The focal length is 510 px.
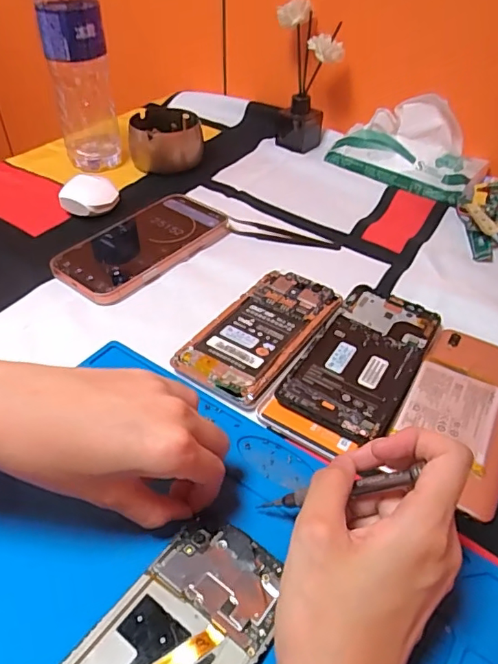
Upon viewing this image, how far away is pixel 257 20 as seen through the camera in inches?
32.25

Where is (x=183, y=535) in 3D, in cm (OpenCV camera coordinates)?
(-3.6, 11.1, 27.9)

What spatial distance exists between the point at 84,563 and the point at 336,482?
0.468 feet

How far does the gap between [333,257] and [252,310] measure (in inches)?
4.93

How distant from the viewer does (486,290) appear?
0.458 meters

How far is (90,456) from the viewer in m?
0.229

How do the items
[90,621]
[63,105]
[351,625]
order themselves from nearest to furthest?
[351,625] → [90,621] → [63,105]

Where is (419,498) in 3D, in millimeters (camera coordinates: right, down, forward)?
(70, 68, 211)

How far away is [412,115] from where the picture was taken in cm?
57.7

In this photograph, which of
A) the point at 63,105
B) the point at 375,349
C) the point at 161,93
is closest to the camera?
the point at 375,349

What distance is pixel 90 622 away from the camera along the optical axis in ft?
0.808

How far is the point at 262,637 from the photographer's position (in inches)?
9.57

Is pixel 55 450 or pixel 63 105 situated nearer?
pixel 55 450

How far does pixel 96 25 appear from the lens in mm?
525

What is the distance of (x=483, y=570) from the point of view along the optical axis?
0.273m

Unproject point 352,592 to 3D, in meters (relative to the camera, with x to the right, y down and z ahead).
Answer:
(0.040, 0.101, 0.199)

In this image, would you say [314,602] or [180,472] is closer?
[314,602]

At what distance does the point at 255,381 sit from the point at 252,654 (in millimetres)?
164

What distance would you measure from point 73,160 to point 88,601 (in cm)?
51.0

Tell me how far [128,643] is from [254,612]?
61 millimetres

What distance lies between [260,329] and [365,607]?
23.0cm

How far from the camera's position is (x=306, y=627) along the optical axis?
0.199 metres

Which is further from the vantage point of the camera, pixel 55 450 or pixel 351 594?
pixel 55 450
